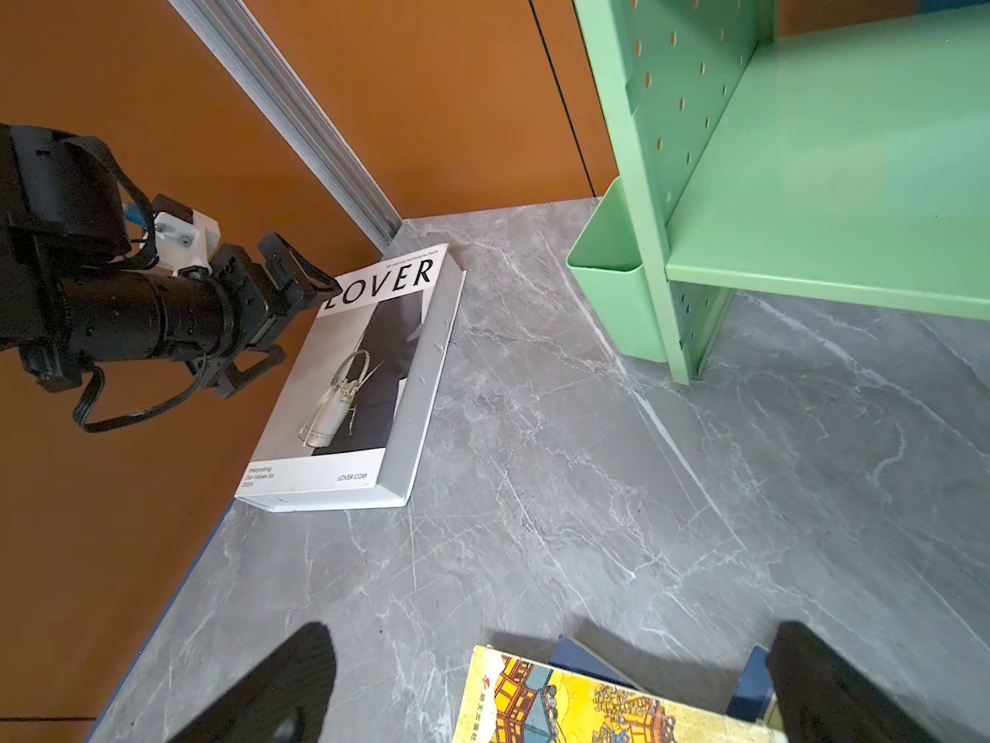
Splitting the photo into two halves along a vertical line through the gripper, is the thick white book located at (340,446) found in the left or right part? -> left
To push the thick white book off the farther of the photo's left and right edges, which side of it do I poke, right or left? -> left
